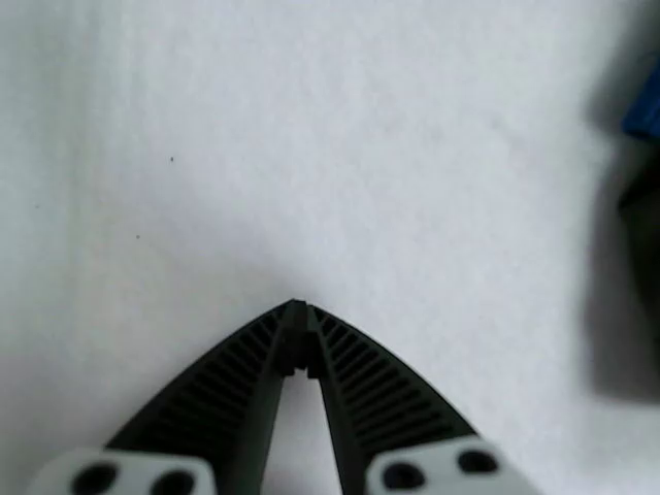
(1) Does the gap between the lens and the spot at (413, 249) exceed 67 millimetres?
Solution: Yes.
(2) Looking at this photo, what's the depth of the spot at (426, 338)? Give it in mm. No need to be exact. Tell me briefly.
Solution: The depth of the spot at (426, 338) is 144 millimetres.
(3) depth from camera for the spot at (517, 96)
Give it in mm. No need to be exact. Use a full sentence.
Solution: The distance between the camera and the spot at (517, 96) comes out to 139 millimetres.
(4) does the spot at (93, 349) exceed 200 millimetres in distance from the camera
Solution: No.
